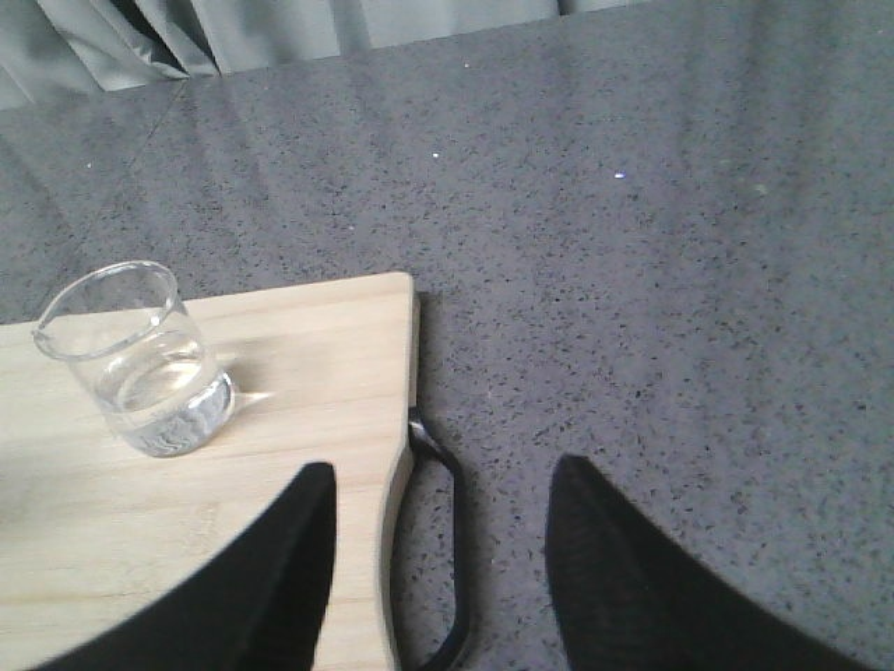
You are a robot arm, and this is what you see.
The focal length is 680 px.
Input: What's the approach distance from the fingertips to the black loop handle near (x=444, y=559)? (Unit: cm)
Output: 8.9 cm.
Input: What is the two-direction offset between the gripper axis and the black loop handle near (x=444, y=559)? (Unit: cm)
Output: 0.2 cm left, then 8.5 cm down.
